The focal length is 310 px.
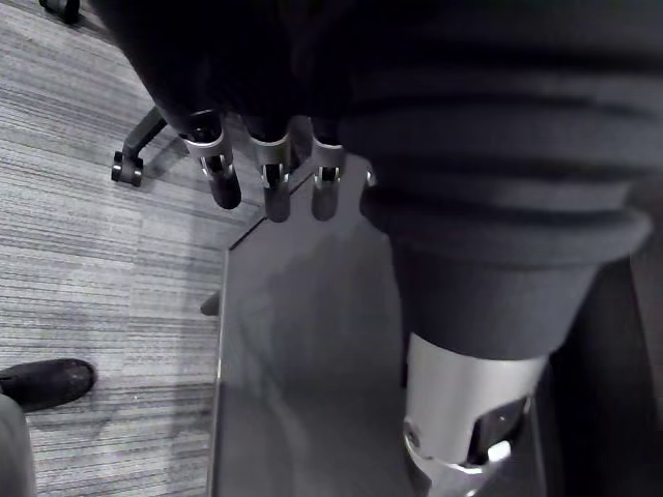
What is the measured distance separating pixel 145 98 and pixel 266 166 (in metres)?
0.677

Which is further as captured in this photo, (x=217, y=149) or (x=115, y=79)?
(x=115, y=79)

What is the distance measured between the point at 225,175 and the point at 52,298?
534 millimetres

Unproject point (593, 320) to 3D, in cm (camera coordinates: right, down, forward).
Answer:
(6.0, 1.4, 7.3)

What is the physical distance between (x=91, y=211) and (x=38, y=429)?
33.9 cm

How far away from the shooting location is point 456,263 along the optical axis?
0.146ft

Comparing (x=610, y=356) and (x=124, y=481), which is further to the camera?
(x=124, y=481)

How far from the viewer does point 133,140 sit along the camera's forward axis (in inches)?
21.64

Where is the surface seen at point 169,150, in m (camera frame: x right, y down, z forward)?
(-0.341, -0.219, 0.636)

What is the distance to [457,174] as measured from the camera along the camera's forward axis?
4.1cm

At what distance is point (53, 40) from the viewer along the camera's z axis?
22.30 inches

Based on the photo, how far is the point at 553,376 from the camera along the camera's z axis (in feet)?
0.262

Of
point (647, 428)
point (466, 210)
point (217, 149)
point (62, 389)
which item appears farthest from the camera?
point (62, 389)

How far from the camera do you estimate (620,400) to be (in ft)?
0.221

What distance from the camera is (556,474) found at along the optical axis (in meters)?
0.076

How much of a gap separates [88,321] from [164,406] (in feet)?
0.608

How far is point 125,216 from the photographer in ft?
1.858

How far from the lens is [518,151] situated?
0.037 m

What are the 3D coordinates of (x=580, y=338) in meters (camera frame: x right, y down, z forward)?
(0.058, 0.019, 0.075)

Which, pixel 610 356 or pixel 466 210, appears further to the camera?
pixel 610 356

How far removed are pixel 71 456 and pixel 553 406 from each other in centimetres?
63.9

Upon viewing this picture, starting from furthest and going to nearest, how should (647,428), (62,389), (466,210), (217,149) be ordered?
(62,389) → (217,149) → (647,428) → (466,210)

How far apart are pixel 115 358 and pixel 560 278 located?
63.2 centimetres
